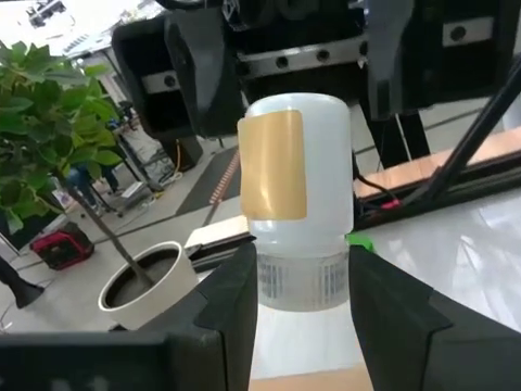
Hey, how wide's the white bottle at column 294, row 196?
0.034 meters
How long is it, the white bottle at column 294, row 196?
0.064 meters
